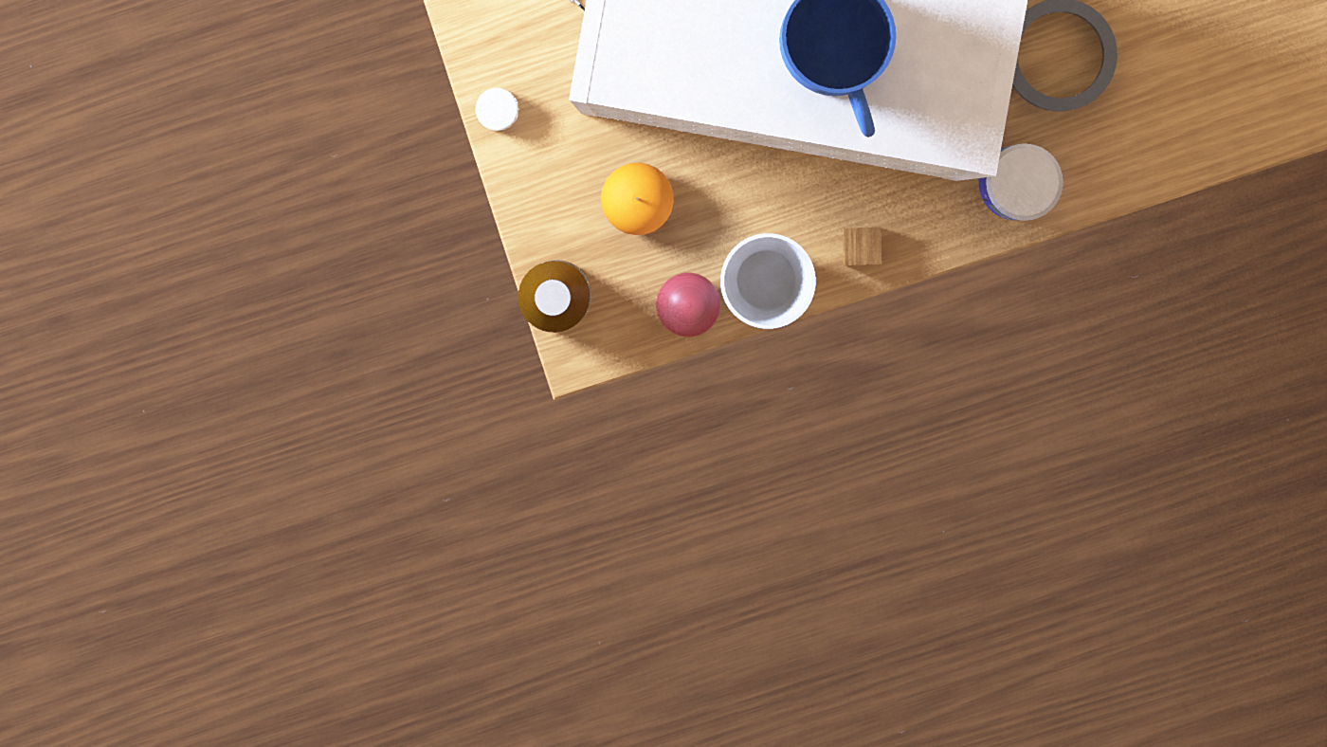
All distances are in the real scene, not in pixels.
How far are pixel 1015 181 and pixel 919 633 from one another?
1.04 meters

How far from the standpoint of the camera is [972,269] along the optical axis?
5.60 meters

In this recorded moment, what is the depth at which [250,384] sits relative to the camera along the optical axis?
5608 millimetres

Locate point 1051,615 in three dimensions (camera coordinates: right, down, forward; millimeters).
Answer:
(400, 250, 5614)

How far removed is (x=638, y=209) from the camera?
473.3 centimetres

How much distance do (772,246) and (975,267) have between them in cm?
87.3

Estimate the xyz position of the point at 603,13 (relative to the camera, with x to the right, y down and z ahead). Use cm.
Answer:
(-4.7, -27.8, 421.1)

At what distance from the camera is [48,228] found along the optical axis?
560.4 cm

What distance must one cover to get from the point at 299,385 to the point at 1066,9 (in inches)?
45.84

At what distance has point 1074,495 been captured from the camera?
5.61 meters

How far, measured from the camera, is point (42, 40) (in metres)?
5.60

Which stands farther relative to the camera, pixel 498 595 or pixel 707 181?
pixel 498 595

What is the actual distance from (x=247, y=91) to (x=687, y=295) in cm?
99.7

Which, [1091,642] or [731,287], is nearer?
[731,287]

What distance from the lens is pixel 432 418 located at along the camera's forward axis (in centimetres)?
560.9

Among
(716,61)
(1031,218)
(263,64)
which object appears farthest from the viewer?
(263,64)

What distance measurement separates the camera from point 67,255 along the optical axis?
560.4cm
